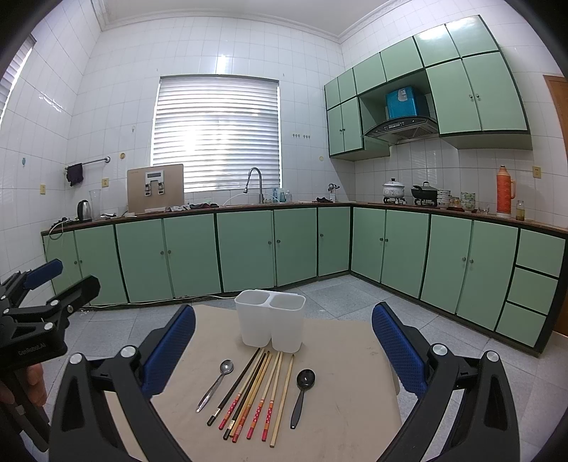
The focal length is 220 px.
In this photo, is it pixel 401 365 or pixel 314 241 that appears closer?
pixel 401 365

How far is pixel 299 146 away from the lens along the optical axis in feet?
7.888

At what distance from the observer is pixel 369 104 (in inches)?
76.74

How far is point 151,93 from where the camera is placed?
1.601 m

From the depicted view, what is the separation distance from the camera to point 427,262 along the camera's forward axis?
1.379 m

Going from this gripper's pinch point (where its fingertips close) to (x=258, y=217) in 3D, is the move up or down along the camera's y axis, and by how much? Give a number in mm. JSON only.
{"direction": "up", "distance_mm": 234}

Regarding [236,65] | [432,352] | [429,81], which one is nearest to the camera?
[432,352]

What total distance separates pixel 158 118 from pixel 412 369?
8.297 ft

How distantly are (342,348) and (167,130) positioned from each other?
2354 mm

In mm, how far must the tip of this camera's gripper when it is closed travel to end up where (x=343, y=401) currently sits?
303

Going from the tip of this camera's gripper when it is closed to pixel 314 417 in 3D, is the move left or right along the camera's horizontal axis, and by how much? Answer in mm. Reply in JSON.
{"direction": "right", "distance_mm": 48}

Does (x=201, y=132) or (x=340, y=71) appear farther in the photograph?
(x=340, y=71)

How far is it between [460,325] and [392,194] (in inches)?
51.93

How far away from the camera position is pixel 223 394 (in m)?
0.313

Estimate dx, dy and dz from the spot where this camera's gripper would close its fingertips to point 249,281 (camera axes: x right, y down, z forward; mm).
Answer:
(-291, 299, 1706)

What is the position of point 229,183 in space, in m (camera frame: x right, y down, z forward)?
(-0.563, -0.611, 2.167)

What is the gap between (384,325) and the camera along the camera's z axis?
0.306 feet

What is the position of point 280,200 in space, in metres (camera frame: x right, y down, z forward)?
(-0.029, -0.455, 2.377)

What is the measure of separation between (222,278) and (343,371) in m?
1.522

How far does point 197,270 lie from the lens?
1.661 metres

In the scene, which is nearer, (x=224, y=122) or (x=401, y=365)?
(x=401, y=365)

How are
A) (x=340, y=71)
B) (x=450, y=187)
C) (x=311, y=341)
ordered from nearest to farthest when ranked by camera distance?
(x=311, y=341) < (x=450, y=187) < (x=340, y=71)

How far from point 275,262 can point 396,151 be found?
181.3 cm

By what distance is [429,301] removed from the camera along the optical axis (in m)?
1.368

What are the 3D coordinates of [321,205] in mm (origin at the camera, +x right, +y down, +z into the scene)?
(353, -346, 2019)

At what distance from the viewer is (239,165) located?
2178 mm

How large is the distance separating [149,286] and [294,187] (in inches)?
72.19
